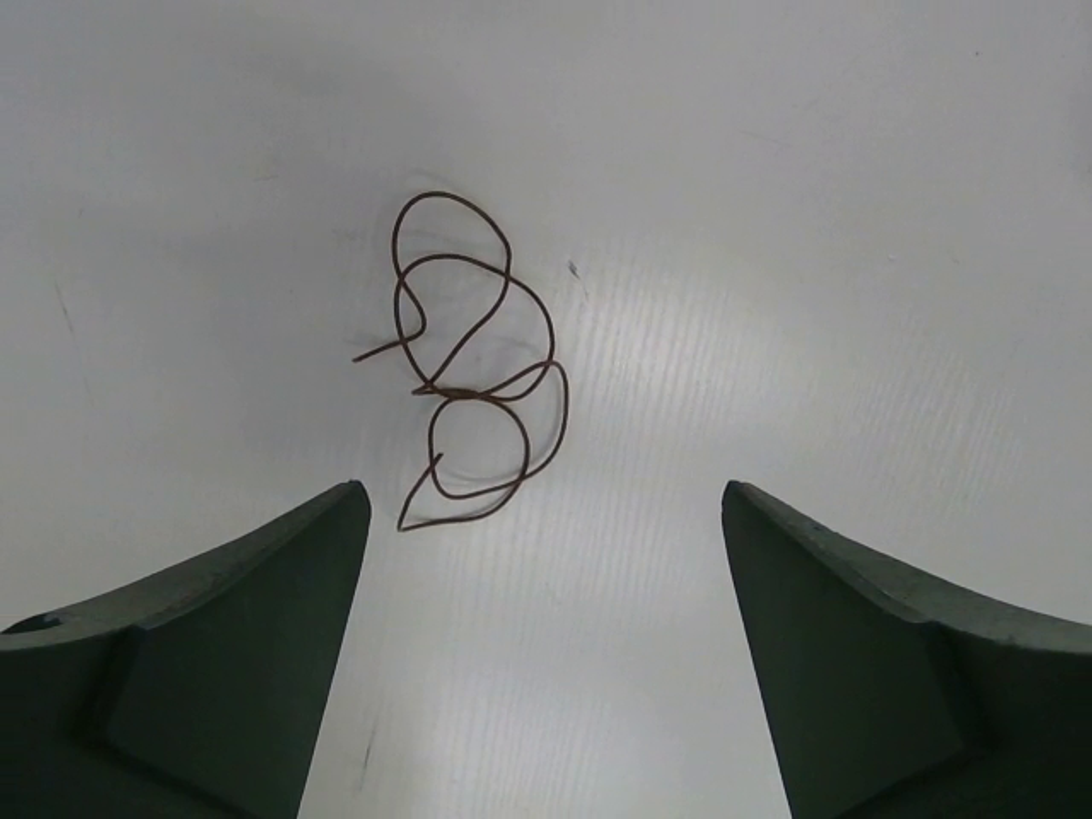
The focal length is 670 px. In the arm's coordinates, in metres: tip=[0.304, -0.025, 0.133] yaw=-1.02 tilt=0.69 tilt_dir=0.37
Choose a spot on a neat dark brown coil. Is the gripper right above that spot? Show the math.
Neat dark brown coil: pixel (453, 393)
Where the gripper would land: (478, 411)
Offset right in the image ~ -0.009 m
Offset up in the image ~ 0.008 m
Image right, in the arm's axes = (cos(yaw), sin(yaw)) = (cos(-1.02), sin(-1.02)) = (0.523, -0.852)
Image up, in the arm's axes = (-sin(yaw), cos(yaw)) = (0.852, 0.523)
Move = offset right * image right + offset up * image up = -0.009 * (0.523, -0.852) + 0.008 * (0.852, 0.523) = (0.002, 0.012) m
New position = tip + move = (0.304, -0.025) + (0.002, 0.012) = (0.306, -0.013) m
Length of the move = sqrt(0.002**2 + 0.012**2) = 0.012 m
Lined up (within 0.02 m)? 0.012 < 0.02, so yes
